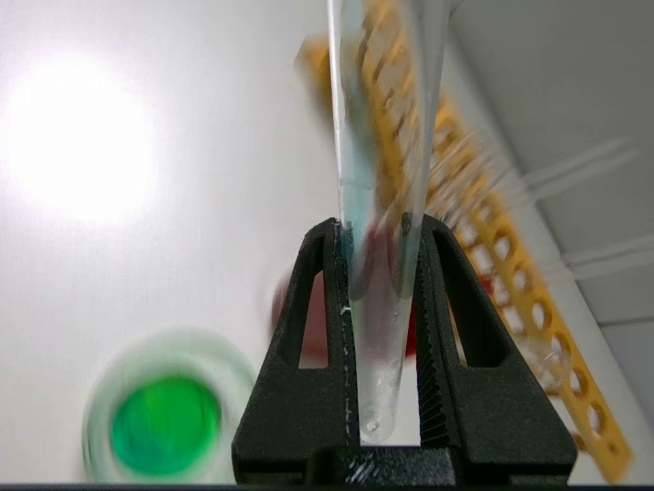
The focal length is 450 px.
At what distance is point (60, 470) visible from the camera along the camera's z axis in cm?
22.7

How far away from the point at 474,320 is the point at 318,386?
55mm

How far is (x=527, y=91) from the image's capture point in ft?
1.545

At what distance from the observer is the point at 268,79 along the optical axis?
0.363 m

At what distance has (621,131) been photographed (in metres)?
0.416

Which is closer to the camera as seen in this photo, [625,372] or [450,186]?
[450,186]

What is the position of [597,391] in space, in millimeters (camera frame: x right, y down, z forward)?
(204, 110, 324)

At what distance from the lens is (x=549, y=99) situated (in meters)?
0.456

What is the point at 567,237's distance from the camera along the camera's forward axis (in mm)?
496

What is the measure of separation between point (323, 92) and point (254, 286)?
18.3cm

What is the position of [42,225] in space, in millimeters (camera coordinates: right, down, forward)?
(-159, -11, 253)

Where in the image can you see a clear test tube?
[379,136]

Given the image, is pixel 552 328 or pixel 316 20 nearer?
pixel 552 328

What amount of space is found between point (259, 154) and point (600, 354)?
1.426 ft

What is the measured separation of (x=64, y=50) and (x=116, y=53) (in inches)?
1.20

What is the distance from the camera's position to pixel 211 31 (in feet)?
1.142

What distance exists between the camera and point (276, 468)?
0.100 m

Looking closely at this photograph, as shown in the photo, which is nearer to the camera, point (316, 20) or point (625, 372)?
point (316, 20)
